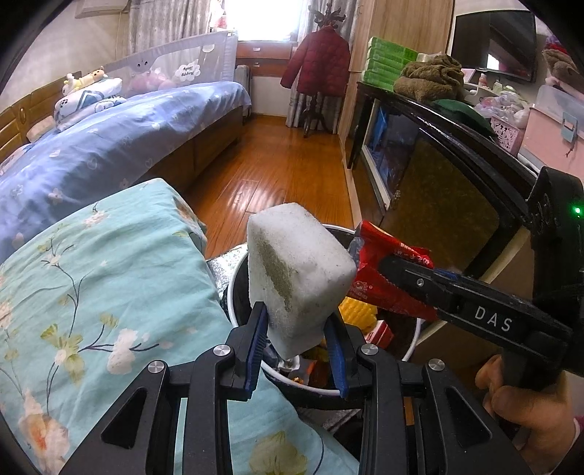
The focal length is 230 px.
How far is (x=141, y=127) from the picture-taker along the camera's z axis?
1.753 ft

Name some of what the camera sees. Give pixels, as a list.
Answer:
- teal floral bedding [91,292]

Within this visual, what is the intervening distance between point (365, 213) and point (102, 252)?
87.4cm

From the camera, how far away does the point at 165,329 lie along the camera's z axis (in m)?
0.150

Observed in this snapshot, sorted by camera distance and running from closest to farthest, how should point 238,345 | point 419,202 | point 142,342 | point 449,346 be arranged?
point 238,345 → point 142,342 → point 449,346 → point 419,202

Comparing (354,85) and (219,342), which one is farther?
(354,85)

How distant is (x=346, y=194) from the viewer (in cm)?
126.1

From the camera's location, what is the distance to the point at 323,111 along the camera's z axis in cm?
198.1

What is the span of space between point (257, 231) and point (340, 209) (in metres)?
1.101

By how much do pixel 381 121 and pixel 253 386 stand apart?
3.357ft

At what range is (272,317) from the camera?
0.105 meters

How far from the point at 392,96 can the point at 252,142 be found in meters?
1.311

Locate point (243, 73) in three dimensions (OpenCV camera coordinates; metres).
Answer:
(-0.493, -1.717, 1.636)

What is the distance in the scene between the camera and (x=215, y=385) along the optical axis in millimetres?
58

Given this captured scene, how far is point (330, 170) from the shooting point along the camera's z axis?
1.467 m

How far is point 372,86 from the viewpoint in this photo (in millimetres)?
814

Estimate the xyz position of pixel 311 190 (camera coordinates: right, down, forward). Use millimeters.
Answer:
(95, -340, 1239)

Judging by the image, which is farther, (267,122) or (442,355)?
(267,122)
